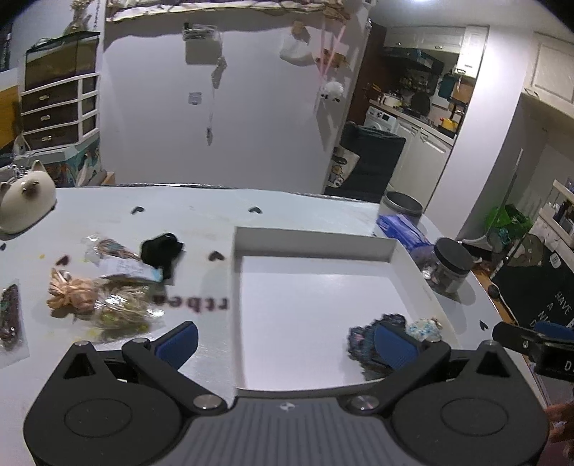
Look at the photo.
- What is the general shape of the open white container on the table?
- Rectangular with rounded corners
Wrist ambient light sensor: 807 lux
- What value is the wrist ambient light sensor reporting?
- The wrist ambient light sensor reports 807 lux.
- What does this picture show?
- A black gripper is held over a white table with small crumpled fabric items and an open white box on it, with a kitchen area in the background.
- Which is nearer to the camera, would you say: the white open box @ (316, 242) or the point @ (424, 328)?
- the point @ (424, 328)
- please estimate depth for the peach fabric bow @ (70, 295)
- 286mm
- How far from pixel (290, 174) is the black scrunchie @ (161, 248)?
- 999mm
